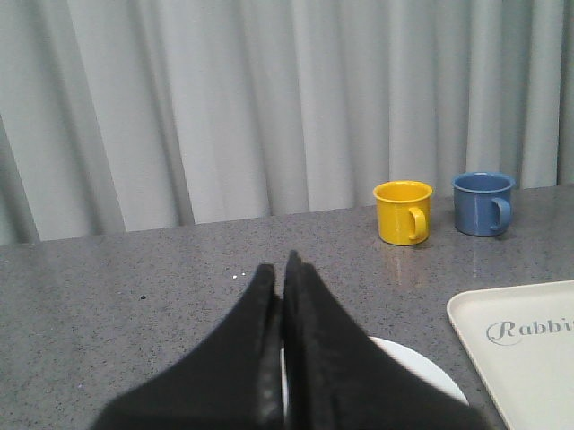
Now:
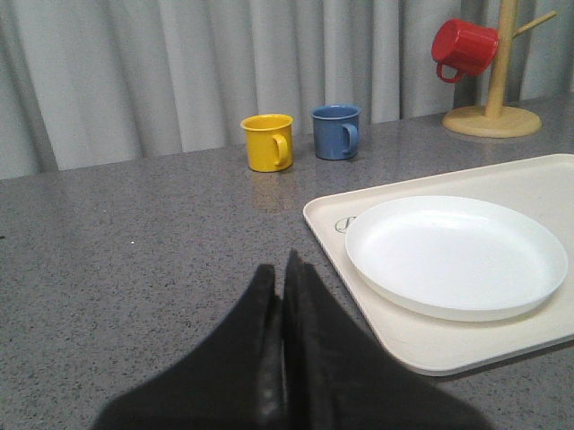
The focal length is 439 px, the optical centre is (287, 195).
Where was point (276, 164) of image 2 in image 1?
[411, 238]
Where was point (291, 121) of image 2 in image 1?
[429, 192]
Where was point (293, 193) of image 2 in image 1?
[431, 278]
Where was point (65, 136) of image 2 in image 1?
[203, 193]
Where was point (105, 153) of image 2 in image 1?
[236, 210]
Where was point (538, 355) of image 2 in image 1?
out of view
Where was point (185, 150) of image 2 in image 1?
[311, 209]
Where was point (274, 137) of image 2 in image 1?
[411, 210]
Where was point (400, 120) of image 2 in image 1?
[558, 186]
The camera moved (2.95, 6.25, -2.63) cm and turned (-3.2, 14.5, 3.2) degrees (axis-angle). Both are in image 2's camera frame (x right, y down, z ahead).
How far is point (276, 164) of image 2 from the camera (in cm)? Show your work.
In image 1: (411, 238)
Lens distortion: small
Corrected for the turn = (411, 238) rotated by (3.2, -14.5, -3.2) degrees = (298, 208)
Disparity in y = 208 - 164 = 44 px
Pixels from centre = 208 - 195 = 13 px
Depth = (focal length * move down - pixels from centre * move ahead) / disparity = (439 * 6.25 - 13 * (-2.63)) / 44 = (2743.75 - (-34.19)) / 44 = 2777.94 / 44 = 63.1 cm
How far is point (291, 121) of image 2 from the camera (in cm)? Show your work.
In image 1: (429, 192)
Lens distortion: small
Corrected for the turn = (429, 192) rotated by (3.2, -14.5, -3.2) degrees = (312, 163)
Disparity in y = 163 - 121 = 42 px
Pixels from centre = 163 - 195 = -32 px
Depth = (focal length * move down - pixels from centre * move ahead) / disparity = (439 * 6.25 - (-32) * (-2.63)) / 42 = (2743.75 - 84.16) / 42 = 2659.59 / 42 = 63.3 cm
